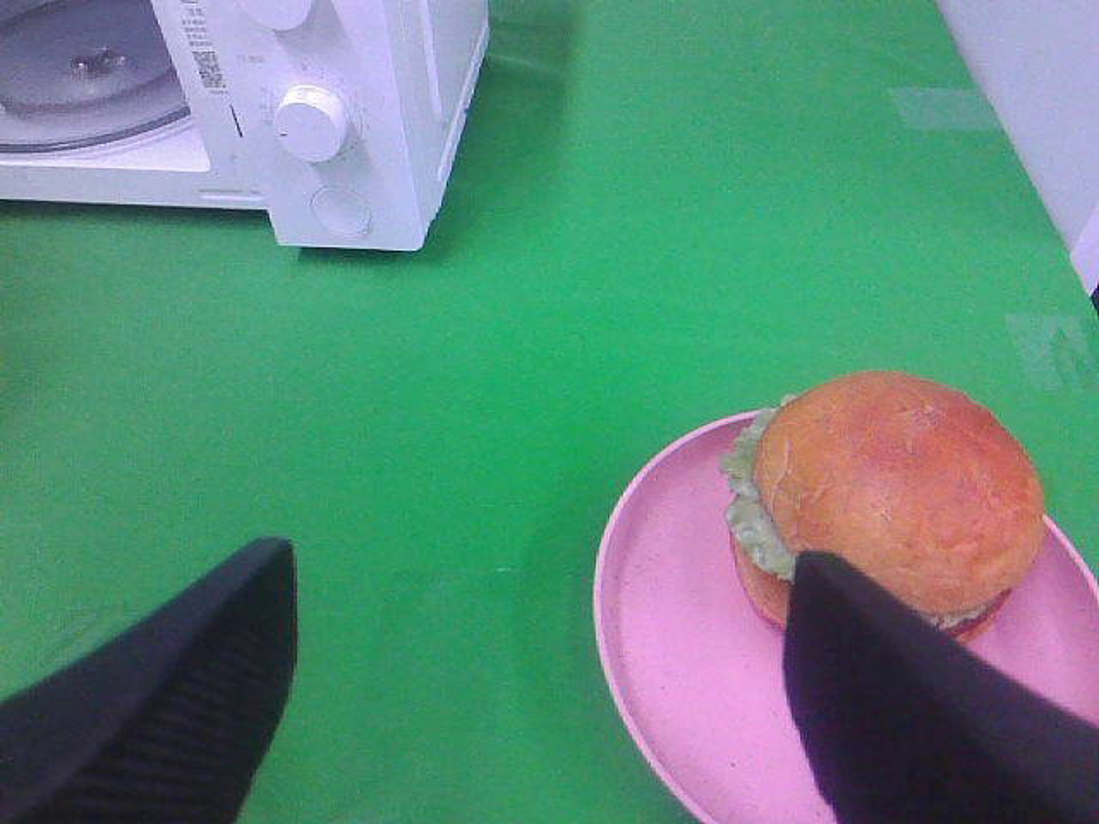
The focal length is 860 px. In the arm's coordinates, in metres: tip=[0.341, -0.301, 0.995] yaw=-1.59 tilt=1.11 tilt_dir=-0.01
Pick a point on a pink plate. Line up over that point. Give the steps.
Pink plate: at (692, 660)
Where the gripper would land: below the picture
Offset right in the picture ~ 0.059 m
Offset up in the picture ~ 0.099 m
Picture right, in the arm's axes = (cos(yaw), sin(yaw)) = (cos(-1.59), sin(-1.59)) = (-0.019, -1.000)
Picture up, in the arm's axes = (-sin(yaw), cos(yaw)) = (1.000, -0.019)
Move = offset right * picture right + offset up * picture up = 0.059 * (-0.019, -1.000) + 0.099 * (1.000, -0.019) = (0.098, -0.061) m
New position = tip + move = (0.341, -0.301) + (0.098, -0.061) = (0.439, -0.362) m
Length of the move = sqrt(0.098**2 + (-0.061)**2) = 0.115 m
Lined up already (within 0.02 m)? 0.115 >= 0.02, so no
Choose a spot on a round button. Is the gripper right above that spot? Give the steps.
Round button: at (340, 210)
Where the gripper would land: below the picture
Offset right in the picture ~ -0.118 m
Offset up in the picture ~ 0.356 m
Picture right, in the arm's axes = (cos(yaw), sin(yaw)) = (cos(-1.59), sin(-1.59)) = (-0.019, -1.000)
Picture up, in the arm's axes = (-sin(yaw), cos(yaw)) = (1.000, -0.019)
Move = offset right * picture right + offset up * picture up = -0.118 * (-0.019, -1.000) + 0.356 * (1.000, -0.019) = (0.358, 0.111) m
New position = tip + move = (0.341, -0.301) + (0.358, 0.111) = (0.699, -0.190) m
Length of the move = sqrt(0.358**2 + 0.111**2) = 0.375 m
Lined up (within 0.02 m)? 0.375 >= 0.02, so no
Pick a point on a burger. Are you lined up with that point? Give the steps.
Burger: at (883, 471)
Where the gripper would land: below the picture
Offset right in the picture ~ 0.118 m
Offset up in the picture ~ 0.122 m
Picture right, in the arm's axes = (cos(yaw), sin(yaw)) = (cos(-1.59), sin(-1.59)) = (-0.019, -1.000)
Picture up, in the arm's axes = (-sin(yaw), cos(yaw)) = (1.000, -0.019)
Move = offset right * picture right + offset up * picture up = 0.118 * (-0.019, -1.000) + 0.122 * (1.000, -0.019) = (0.120, -0.120) m
New position = tip + move = (0.341, -0.301) + (0.120, -0.120) = (0.461, -0.421) m
Length of the move = sqrt(0.120**2 + (-0.120)**2) = 0.170 m
Lined up (within 0.02 m)? 0.170 >= 0.02, so no
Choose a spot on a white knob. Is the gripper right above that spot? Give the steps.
White knob: at (311, 115)
Where the gripper would land: below the picture
Offset right in the picture ~ -0.117 m
Offset up in the picture ~ 0.340 m
Picture right, in the arm's axes = (cos(yaw), sin(yaw)) = (cos(-1.59), sin(-1.59)) = (-0.019, -1.000)
Picture up, in the arm's axes = (-sin(yaw), cos(yaw)) = (1.000, -0.019)
Move = offset right * picture right + offset up * picture up = -0.117 * (-0.019, -1.000) + 0.340 * (1.000, -0.019) = (0.342, 0.111) m
New position = tip + move = (0.341, -0.301) + (0.342, 0.111) = (0.683, -0.190) m
Length of the move = sqrt(0.342**2 + 0.111**2) = 0.360 m
Lined up (within 0.02 m)? 0.360 >= 0.02, so no
